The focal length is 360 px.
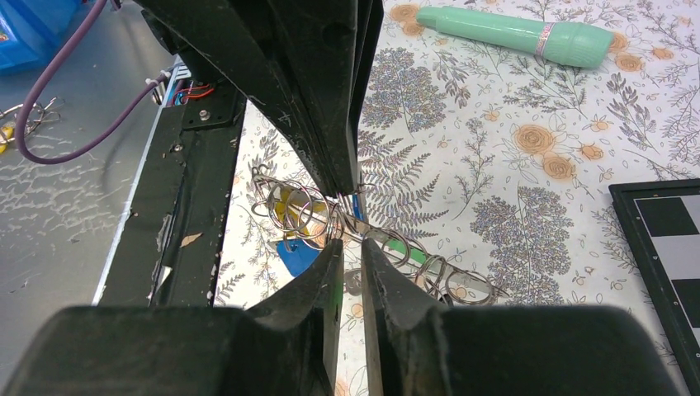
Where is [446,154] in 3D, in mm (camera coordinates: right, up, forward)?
(101, 51, 384)

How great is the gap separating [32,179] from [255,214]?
0.330 metres

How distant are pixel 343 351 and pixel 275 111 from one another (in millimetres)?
242

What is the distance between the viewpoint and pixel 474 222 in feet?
1.115

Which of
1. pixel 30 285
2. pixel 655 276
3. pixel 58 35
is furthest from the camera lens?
pixel 58 35

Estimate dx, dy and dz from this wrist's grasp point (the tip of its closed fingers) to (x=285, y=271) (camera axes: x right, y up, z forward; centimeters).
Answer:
(-6.5, -4.9, 19.7)

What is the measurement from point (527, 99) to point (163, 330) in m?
0.449

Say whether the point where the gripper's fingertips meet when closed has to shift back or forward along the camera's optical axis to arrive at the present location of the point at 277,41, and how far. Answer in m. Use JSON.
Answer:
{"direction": "back", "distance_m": 0.054}

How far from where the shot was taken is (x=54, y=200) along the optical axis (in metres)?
0.440

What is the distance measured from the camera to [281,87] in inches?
4.22

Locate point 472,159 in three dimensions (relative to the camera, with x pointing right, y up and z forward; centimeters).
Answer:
(12.6, 4.5, 37.6)

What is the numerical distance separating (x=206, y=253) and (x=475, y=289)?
0.873 ft

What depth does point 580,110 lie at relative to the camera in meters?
0.385

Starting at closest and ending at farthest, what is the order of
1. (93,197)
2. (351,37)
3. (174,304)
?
(351,37), (174,304), (93,197)

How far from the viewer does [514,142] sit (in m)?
0.378

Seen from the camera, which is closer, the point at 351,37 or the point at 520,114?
the point at 351,37

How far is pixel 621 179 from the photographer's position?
0.338 meters

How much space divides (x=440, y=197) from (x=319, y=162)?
0.245 meters

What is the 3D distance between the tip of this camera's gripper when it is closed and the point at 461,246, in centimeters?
20.9

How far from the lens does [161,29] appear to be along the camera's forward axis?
403 mm

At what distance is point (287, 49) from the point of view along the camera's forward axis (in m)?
0.096

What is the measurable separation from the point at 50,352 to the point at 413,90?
446mm

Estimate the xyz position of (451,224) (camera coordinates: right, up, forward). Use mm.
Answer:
(94, -22, 343)

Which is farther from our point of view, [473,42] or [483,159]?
[473,42]

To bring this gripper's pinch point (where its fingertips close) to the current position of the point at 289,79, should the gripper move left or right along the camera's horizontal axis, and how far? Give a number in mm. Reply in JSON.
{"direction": "left", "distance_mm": 18}

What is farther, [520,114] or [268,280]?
[520,114]

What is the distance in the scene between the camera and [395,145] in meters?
0.401
